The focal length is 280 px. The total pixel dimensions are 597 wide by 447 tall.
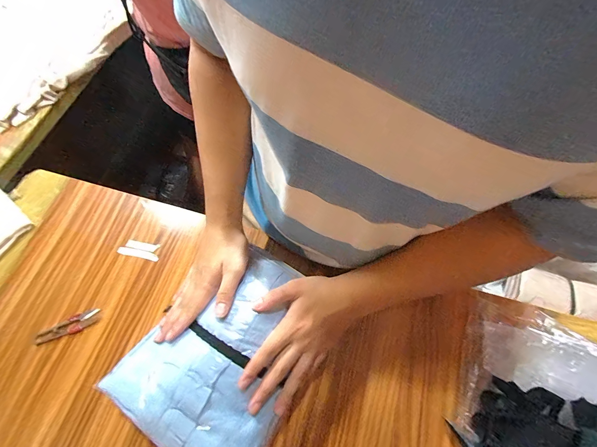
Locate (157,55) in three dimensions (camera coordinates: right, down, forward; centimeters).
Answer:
(-30.4, -36.3, 60.6)

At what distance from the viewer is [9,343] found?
455mm

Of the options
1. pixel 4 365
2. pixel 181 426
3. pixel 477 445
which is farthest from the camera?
pixel 4 365

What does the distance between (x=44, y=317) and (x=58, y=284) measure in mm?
53

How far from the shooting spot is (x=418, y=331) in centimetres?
44.5

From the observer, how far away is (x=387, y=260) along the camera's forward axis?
35.8 centimetres

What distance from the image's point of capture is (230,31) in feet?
0.676

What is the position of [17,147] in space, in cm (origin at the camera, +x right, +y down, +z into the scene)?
(-61.2, -16.4, 61.2)

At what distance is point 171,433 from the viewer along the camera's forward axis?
12.44 inches

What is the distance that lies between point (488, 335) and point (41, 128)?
98.0 cm

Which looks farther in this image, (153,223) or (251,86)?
(153,223)

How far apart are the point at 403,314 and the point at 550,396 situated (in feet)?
0.647

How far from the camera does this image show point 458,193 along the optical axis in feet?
0.689

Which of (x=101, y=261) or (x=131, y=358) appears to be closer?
(x=131, y=358)

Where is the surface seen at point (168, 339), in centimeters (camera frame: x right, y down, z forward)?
(-17.2, 15.4, 37.3)

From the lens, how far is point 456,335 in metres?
0.442

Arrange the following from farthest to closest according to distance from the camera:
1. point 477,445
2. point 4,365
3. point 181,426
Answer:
point 4,365
point 477,445
point 181,426

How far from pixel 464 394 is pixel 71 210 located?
742mm

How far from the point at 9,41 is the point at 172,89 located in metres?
0.512

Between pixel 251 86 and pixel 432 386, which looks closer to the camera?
pixel 251 86

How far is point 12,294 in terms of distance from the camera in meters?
0.479

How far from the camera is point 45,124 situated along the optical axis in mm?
644

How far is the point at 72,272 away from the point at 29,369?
155mm
